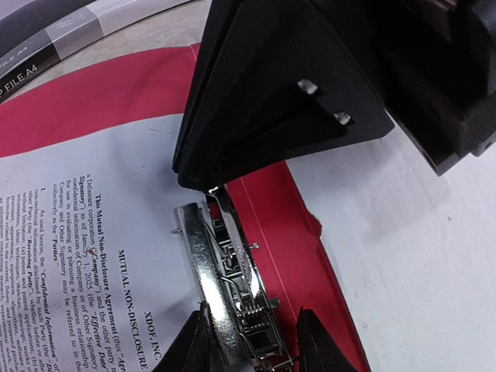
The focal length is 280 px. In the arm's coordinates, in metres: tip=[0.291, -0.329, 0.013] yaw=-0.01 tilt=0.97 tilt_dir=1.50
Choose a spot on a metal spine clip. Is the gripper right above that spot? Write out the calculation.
Metal spine clip: pixel (245, 328)
Where the gripper would land: (251, 324)
Error right in the picture ~ -0.002 m
Error up in the picture ~ -0.002 m
Picture right, in the arm's axes = (cos(yaw), sin(yaw)) = (cos(-0.01), sin(-0.01)) = (1.000, -0.010)
Picture up, in the arm's axes = (-sin(yaw), cos(yaw)) = (0.010, 1.000)
Move = error right * picture right + error up * picture up = -0.002 * (1.000, -0.010) + (-0.002) * (0.010, 1.000) = (-0.002, -0.002) m
New position = tip + move = (0.291, -0.329) + (-0.002, -0.002) = (0.289, -0.331) m
Distance to move = sqrt((-0.002)**2 + (-0.002)**2) = 0.003 m
Lined up (within 0.02 m)? 0.003 < 0.02, so yes
